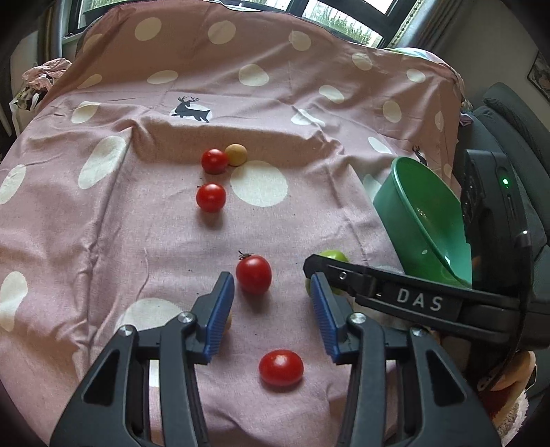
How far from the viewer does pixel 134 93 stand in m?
0.262

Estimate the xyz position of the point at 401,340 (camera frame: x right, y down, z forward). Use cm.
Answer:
(4.9, 4.5, 6.3)

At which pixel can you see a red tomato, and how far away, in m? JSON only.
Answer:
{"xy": [254, 278], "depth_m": 0.148}

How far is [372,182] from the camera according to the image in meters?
0.300

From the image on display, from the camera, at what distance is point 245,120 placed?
0.959ft

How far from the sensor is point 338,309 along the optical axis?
3.20 inches

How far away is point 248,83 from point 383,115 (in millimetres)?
366

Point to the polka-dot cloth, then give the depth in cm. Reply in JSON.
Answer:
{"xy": [102, 224], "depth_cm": 12.7}

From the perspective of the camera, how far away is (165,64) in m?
0.316

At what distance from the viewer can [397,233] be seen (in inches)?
7.50

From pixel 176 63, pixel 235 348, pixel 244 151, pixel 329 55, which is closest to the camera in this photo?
pixel 235 348

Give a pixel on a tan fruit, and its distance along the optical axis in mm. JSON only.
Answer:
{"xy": [236, 154], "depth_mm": 223}

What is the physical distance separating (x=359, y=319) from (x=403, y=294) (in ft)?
0.066

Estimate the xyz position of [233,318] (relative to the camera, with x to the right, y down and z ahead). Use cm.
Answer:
(-3.2, 7.0, 14.5)

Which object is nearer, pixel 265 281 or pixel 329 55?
pixel 265 281

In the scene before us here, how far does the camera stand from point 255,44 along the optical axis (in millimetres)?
355

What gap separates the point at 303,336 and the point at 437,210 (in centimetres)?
30.2

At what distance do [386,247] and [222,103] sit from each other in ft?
1.061

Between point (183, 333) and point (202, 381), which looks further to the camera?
point (202, 381)

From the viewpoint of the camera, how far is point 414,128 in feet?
1.507
